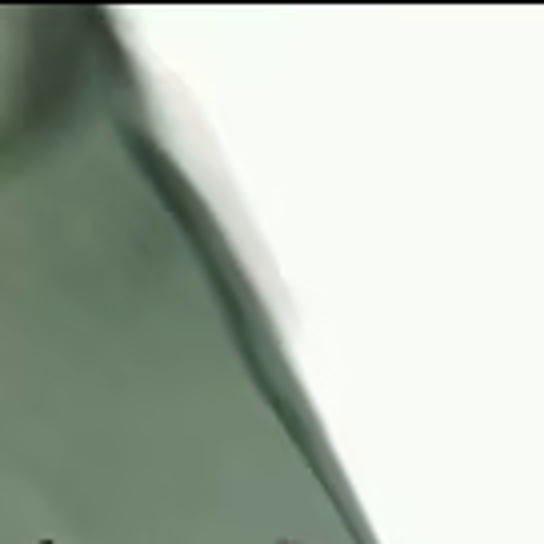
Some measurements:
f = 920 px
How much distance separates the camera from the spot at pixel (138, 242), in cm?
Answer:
25.7 cm
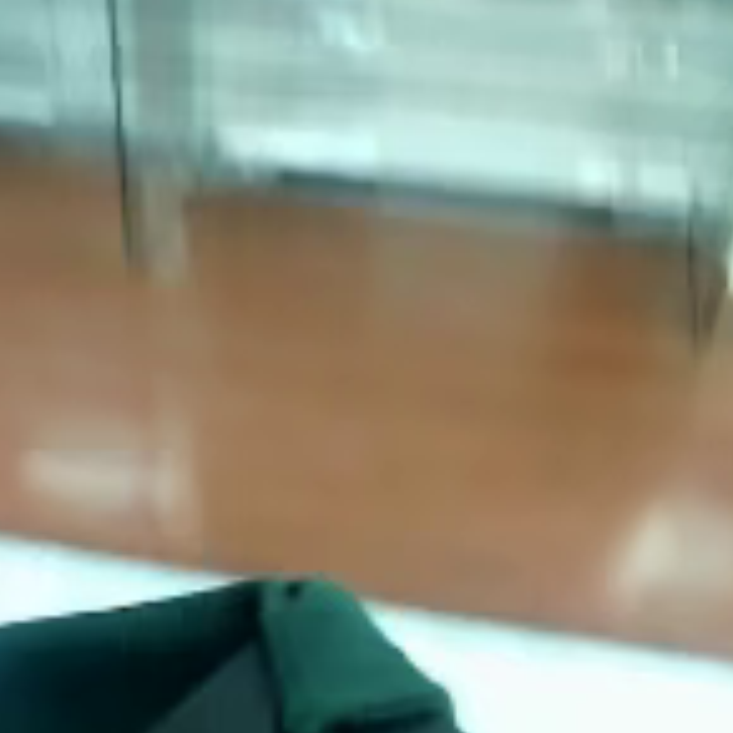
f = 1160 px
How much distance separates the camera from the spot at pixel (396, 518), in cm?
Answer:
107.5 cm
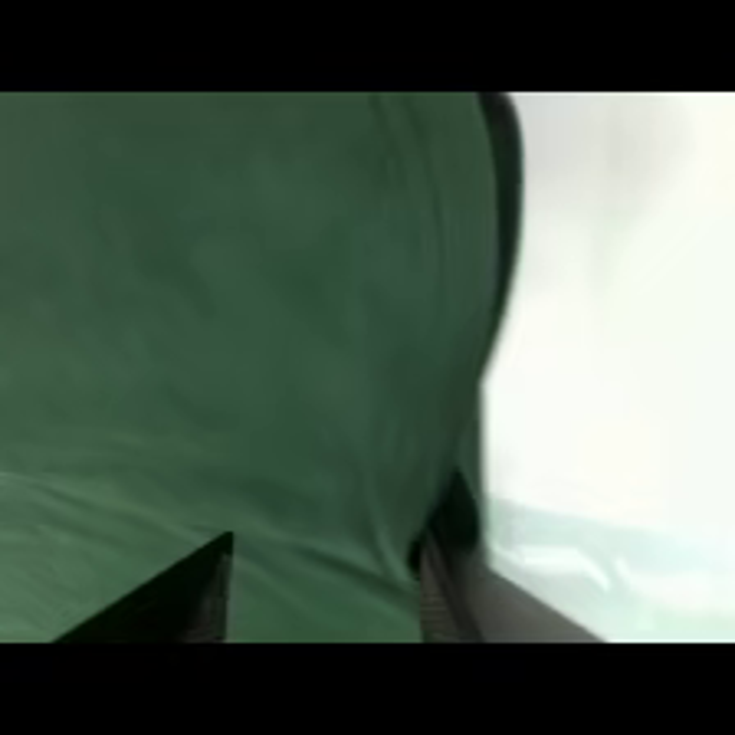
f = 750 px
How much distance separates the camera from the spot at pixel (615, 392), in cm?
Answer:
18.6 cm
